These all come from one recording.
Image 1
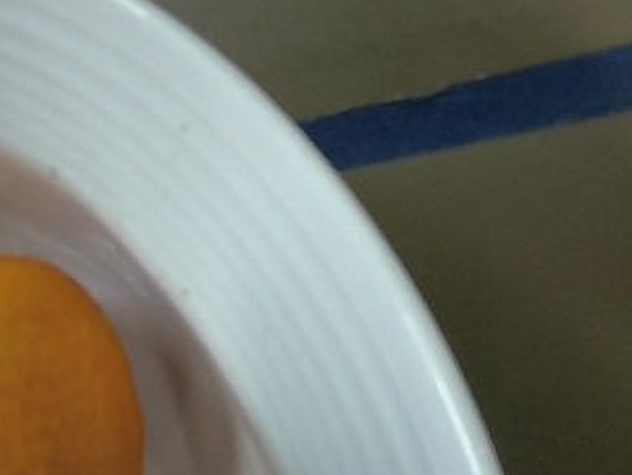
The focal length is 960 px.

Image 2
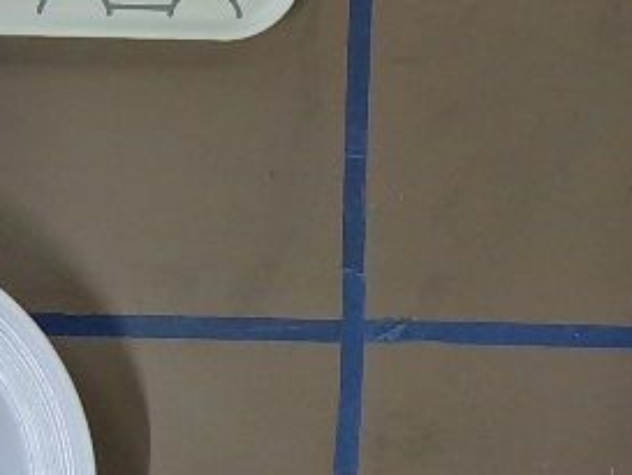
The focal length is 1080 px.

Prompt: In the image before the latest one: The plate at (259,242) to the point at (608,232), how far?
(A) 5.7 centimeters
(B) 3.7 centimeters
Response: A

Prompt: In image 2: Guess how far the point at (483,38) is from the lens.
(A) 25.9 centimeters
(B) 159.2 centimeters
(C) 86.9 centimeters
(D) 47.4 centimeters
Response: D

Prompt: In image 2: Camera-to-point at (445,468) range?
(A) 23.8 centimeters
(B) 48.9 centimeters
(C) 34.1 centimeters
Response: B

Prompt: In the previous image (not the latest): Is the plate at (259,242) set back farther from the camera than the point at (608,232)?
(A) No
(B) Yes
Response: A

